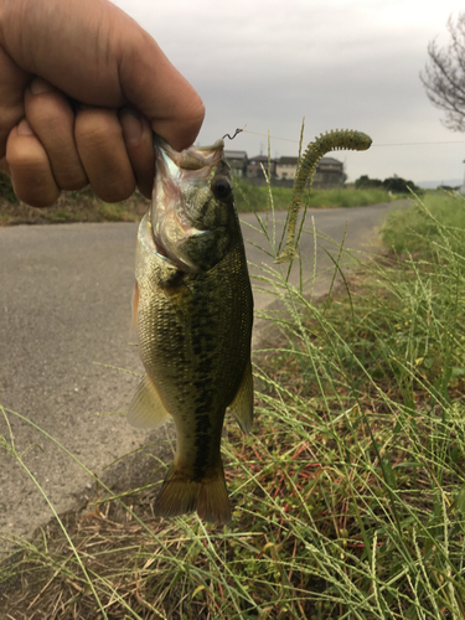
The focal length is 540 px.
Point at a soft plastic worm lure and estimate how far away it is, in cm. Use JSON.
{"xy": [310, 169], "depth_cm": 30.1}
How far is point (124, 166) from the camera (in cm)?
31.2
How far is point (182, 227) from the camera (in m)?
0.304
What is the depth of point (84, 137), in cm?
30.2
